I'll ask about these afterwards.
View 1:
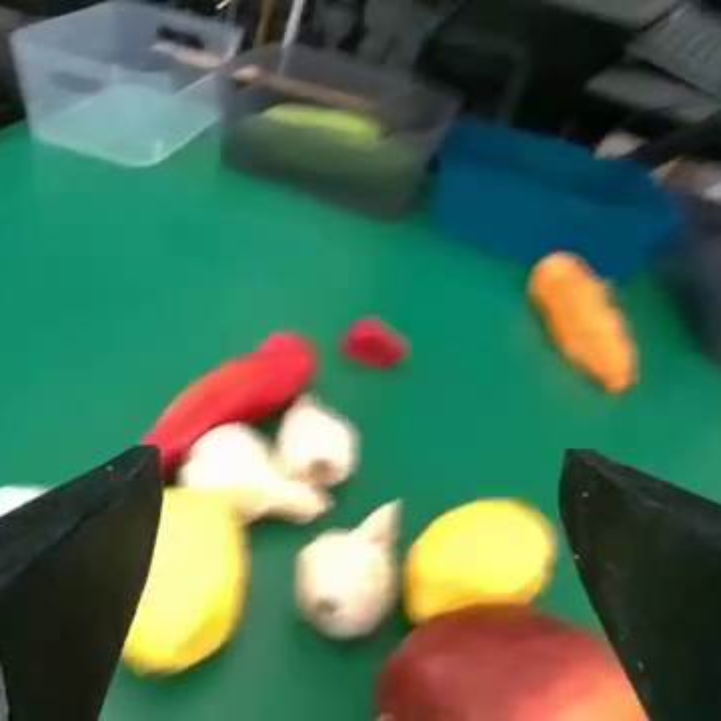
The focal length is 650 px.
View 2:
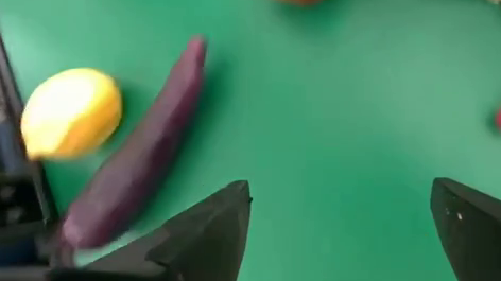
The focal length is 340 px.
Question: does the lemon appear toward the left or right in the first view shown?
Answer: right

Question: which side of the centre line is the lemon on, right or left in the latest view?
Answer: left

